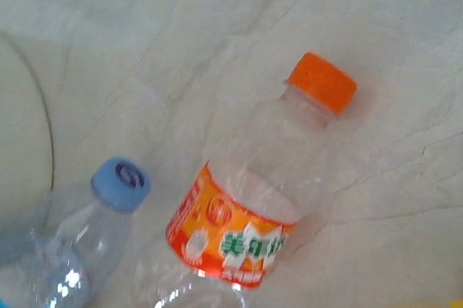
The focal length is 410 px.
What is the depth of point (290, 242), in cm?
22.9
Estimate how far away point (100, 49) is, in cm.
28.5
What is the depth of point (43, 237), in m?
0.26
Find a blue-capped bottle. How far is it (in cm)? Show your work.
Pixel: (41, 265)
Endpoints: (12, 231), (86, 304)
Span in pixels = √((86 - 12)² + (304 - 231)²) = 104 px
Physical span ≈ 7.1 cm
Distance from the camera = focal length · physical span / span in pixels = 410 · 7.1 / 104 = 28.0 cm
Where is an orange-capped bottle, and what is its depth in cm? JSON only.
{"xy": [247, 213], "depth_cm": 18.0}
